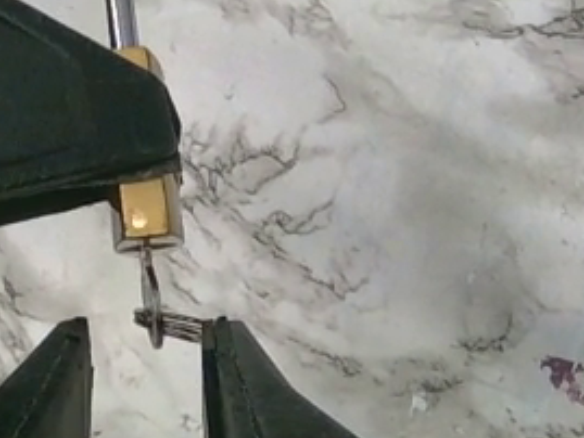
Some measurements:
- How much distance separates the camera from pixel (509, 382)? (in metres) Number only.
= 0.273
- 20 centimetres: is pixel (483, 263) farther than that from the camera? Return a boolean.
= true
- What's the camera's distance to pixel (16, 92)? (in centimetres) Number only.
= 12.3
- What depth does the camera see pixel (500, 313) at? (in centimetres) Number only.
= 27.8
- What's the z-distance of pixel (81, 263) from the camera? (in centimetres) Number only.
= 38.1
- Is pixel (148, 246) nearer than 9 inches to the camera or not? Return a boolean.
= true
